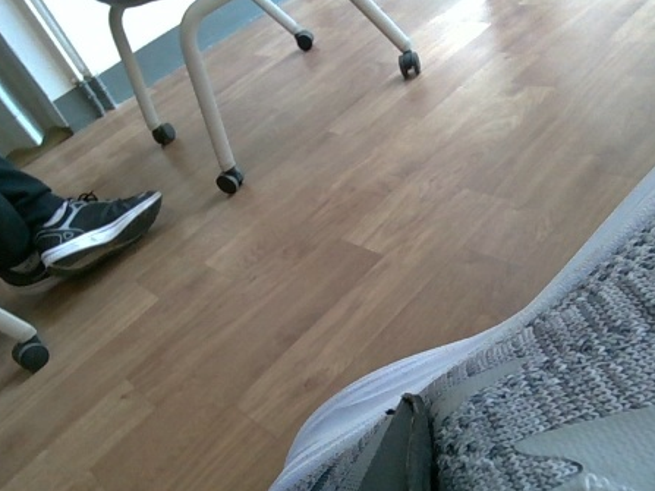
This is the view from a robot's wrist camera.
Input: Do you think pixel (531, 444) or pixel (331, 365) is closer to the camera?
Output: pixel (531, 444)
Input: camera to pixel (41, 309) distance pls
Measure in centimetres.
Output: 117.7 cm
Input: please estimate depth for pixel (515, 176)
Measure in centimetres.
Output: 93.8 cm
Input: i need the depth for pixel (419, 264)
Measure in centimetres.
Output: 87.0 cm
